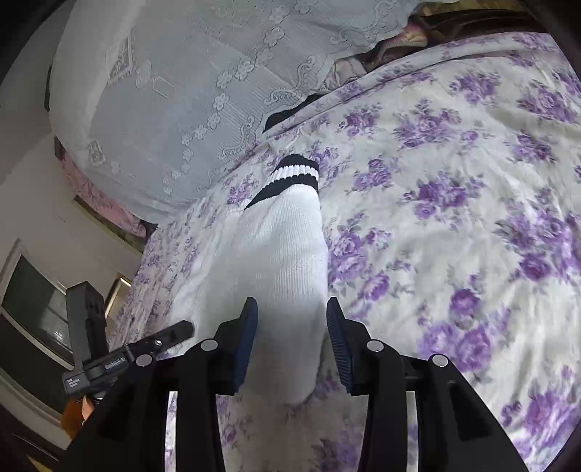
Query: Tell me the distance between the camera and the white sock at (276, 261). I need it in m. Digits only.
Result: 0.163
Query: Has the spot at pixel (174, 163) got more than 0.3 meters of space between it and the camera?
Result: yes
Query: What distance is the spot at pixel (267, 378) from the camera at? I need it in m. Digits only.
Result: 0.120
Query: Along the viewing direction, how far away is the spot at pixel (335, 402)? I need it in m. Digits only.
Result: 0.099
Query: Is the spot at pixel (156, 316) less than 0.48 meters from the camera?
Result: yes
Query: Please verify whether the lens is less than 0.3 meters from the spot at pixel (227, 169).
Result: no
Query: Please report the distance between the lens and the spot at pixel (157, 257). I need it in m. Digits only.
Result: 0.762
